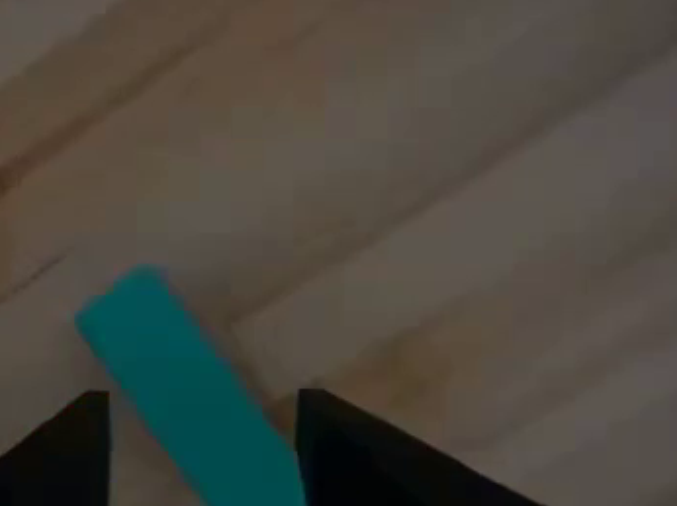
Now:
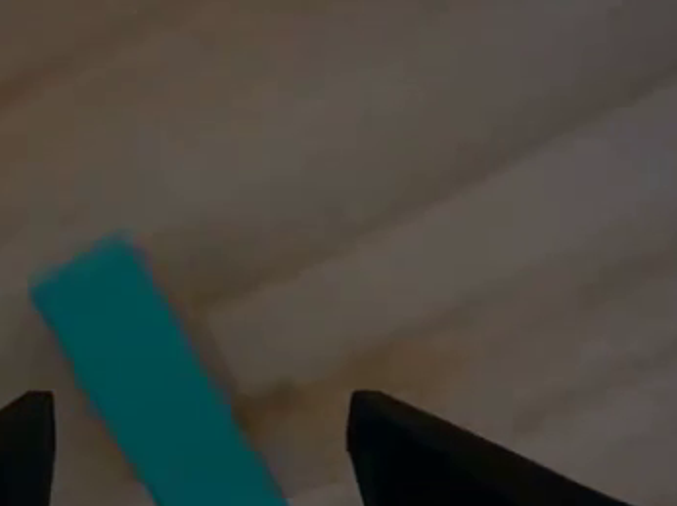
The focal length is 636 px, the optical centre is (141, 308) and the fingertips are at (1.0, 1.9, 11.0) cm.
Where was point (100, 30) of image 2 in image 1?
[125, 85]
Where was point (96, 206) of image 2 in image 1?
[130, 240]
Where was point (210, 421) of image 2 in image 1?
[243, 422]
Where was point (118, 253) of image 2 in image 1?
[147, 278]
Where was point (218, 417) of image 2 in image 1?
[252, 420]
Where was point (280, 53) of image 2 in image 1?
[279, 88]
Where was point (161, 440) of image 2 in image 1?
[202, 443]
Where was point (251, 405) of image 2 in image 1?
[281, 407]
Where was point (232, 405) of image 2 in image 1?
[264, 409]
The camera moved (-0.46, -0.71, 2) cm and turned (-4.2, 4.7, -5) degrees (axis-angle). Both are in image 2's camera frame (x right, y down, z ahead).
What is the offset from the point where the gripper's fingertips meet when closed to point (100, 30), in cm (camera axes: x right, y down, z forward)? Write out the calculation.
Same point in image 1: (125, 85)
Lens distortion: small
Corrected for the turn = (125, 85) rotated by (4.2, -4.7, 5) degrees = (94, 27)
Disparity in x = 94 − 100 = -6 px, too small to triangulate
Depth by eye ≈ 14.7 cm
Right of the camera = (x − centre x) × depth ÷ focal length = (100 − 141) × 14.7 ÷ 636 = -0.9 cm
Down from the camera = (y − centre y) × depth ÷ focal length = (30 − 308) × 14.7 ÷ 636 = -6.4 cm
From the fingertips = (right, down, depth) − fingertips = (-0.9, -6.4, 14.7) − (1.0, 1.9, 11.0) = (-1.9, -8.3, 3.7) cm
Would the fingertips close on that exact spot? no
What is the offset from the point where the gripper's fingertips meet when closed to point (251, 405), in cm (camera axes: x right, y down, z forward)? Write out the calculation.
Same point in image 1: (281, 407)
Lens distortion: small
Corrected for the turn = (281, 407) rotated by (4.2, -4.7, 5) degrees = (219, 368)
Disparity in y = 368 − 405 = -37 px
Pixels from centre = 368 − 308 = 60 px
Depth = (focal length × move down − pixels from centre × move ahead) ÷ disparity = (636 × (-0.71) − 60 × 2) ÷ (-37) = (-451.56 − 120) ÷ (-37) = -571.56 ÷ (-37) = 15.4 cm
Right of the camera = (x − centre x) × depth ÷ focal length = (251 − 141) × 15.4 ÷ 636 = 2.7 cm
Down from the camera = (y − centre y) × depth ÷ focal length = (405 − 308) × 15.4 ÷ 636 = 2.3 cm
From the fingertips = (right, down, depth) − fingertips = (2.7, 2.3, 15.4) − (1.0, 1.9, 11.0) = (1.7, 0.4, 4.4) cm
Would the fingertips close on that exact spot? no
